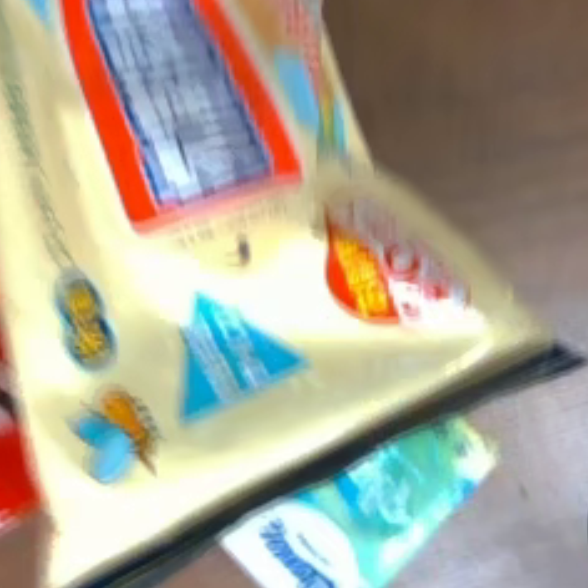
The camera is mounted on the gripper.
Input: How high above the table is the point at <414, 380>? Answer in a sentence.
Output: Measured up from the table, the point at <414, 380> is at 5.9 cm.
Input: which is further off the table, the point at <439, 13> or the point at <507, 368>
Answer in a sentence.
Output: The one that's higher is the point at <507, 368>.
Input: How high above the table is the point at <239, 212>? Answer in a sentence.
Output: Relative to the table, the height of the point at <239, 212> is 5.4 cm.
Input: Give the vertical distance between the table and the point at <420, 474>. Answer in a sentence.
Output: The point at <420, 474> is 2.8 cm above the table.
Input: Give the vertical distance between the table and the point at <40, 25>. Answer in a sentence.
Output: Relative to the table, the height of the point at <40, 25> is 5.0 cm.
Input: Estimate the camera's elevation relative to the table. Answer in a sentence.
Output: The camera is 23.6 cm above the table.
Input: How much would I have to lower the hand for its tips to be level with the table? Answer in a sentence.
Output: The fingertips are 14.3 cm off the table.
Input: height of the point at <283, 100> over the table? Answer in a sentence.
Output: Measured up from the table, the point at <283, 100> is at 4.7 cm.
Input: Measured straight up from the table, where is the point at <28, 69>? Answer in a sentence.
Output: The point at <28, 69> is 5.3 cm above the table.
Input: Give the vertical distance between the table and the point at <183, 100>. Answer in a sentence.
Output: Measured up from the table, the point at <183, 100> is at 4.9 cm.
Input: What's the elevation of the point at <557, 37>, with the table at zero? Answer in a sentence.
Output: Measured up from the table, the point at <557, 37> is at 0.0 cm.
